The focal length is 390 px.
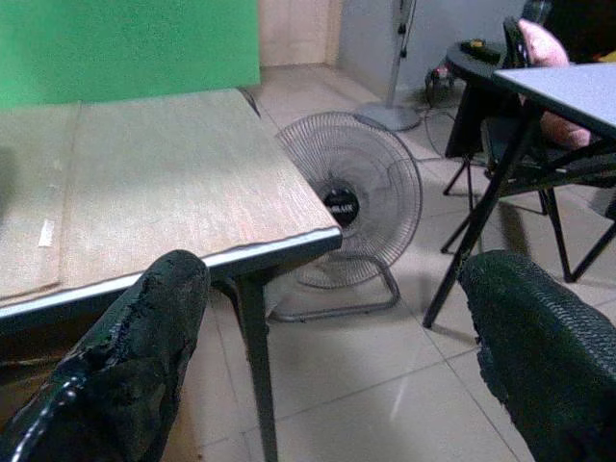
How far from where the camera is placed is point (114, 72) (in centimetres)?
48.3

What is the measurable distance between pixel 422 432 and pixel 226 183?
75.0 centimetres

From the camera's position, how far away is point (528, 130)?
0.684 metres

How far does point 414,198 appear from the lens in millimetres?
953

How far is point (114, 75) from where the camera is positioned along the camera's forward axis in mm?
485

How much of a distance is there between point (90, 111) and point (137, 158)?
14.4 cm

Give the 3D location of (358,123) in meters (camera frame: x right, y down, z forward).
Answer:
(0.122, -0.251, 0.924)

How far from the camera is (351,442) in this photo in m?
0.817

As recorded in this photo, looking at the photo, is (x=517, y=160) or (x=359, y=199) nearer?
(x=517, y=160)

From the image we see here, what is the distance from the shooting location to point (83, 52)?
1.507 ft

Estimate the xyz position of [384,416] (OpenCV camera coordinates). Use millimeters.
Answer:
(170, 408, 860)

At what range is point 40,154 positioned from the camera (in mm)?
385

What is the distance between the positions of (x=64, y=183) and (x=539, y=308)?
0.381m

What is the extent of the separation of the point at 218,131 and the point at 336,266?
2.240ft

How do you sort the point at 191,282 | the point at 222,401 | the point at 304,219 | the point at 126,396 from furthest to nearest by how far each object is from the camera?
the point at 222,401 → the point at 304,219 → the point at 191,282 → the point at 126,396

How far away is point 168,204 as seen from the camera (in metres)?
0.326

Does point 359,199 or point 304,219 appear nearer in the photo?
point 304,219

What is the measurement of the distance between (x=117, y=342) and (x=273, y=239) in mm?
232

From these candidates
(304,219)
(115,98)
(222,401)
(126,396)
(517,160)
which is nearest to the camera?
(126,396)

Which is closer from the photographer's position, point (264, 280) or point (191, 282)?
point (191, 282)

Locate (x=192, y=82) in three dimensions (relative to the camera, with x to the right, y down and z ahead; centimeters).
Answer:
(-15.4, -19.8, 52.2)

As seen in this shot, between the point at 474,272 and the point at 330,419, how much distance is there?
33.77 inches

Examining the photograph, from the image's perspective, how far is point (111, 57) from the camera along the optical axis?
0.472 meters
